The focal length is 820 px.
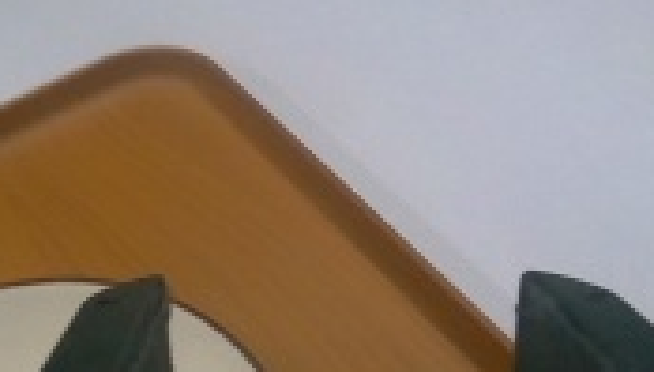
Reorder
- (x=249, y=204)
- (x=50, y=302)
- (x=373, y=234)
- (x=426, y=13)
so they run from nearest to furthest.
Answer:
(x=50, y=302), (x=373, y=234), (x=249, y=204), (x=426, y=13)

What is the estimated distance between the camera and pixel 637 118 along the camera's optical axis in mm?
300

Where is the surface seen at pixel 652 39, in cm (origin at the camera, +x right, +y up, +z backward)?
(12.4, 5.5, -33.1)

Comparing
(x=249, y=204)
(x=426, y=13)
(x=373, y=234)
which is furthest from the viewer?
(x=426, y=13)

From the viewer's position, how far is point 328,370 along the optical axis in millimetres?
229

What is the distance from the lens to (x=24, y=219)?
27.7 centimetres

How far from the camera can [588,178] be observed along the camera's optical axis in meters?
0.281

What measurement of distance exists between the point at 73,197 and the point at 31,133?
0.134 ft

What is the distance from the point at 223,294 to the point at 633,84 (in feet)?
0.564

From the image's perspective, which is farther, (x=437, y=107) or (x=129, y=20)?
(x=129, y=20)

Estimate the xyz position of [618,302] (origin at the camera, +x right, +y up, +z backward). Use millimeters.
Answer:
(32, -13, -92)

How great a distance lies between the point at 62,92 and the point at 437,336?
173 mm

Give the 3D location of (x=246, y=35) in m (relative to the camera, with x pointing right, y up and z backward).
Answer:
(-0.035, 0.062, -0.349)

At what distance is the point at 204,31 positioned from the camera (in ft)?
1.157

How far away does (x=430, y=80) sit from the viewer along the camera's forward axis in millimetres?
322

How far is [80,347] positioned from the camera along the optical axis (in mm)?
81

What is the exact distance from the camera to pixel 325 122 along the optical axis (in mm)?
308

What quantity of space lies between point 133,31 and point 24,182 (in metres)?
0.095

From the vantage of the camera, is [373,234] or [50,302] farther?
[373,234]

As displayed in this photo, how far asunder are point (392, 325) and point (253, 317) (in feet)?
0.136

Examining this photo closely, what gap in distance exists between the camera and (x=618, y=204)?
27.3cm

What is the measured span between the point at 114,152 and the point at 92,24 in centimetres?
9.0

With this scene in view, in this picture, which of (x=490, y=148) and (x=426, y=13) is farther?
(x=426, y=13)
